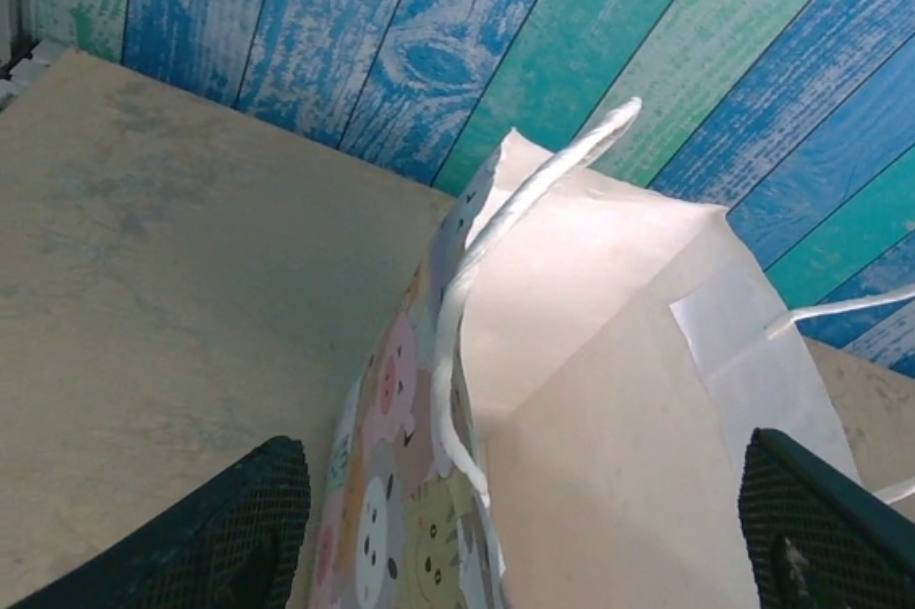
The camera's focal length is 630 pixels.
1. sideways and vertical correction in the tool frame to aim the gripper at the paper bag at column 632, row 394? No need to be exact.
Right by 2 inches and down by 6 inches.
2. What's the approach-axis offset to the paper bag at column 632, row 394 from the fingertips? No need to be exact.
About 8 inches.
